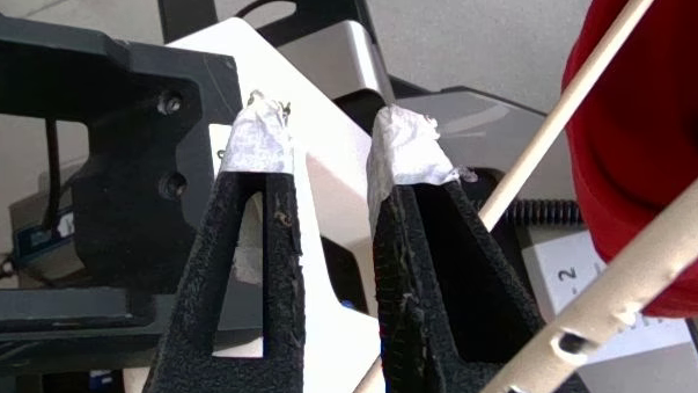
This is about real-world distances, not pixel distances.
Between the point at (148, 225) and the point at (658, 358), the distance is 48.2cm.
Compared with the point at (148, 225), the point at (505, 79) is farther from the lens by 73.2cm.
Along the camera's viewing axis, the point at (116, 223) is 22.1cm out.
